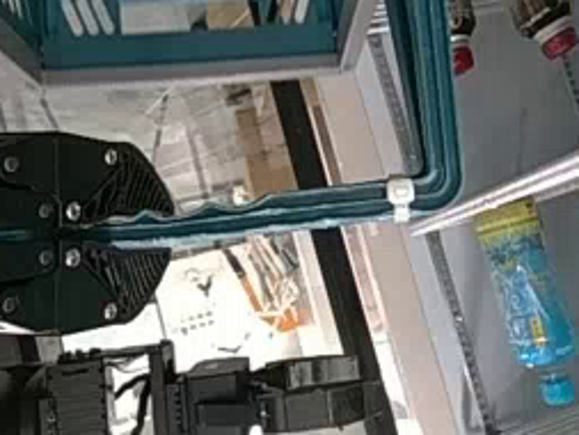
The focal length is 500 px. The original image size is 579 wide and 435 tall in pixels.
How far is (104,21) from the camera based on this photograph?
1.233 ft

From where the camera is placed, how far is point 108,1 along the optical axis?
1.216ft

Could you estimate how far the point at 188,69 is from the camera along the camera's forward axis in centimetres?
37.1

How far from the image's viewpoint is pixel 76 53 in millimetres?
374

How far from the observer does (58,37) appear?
0.37m

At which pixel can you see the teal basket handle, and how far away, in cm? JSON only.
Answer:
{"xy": [433, 97], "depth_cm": 19.2}
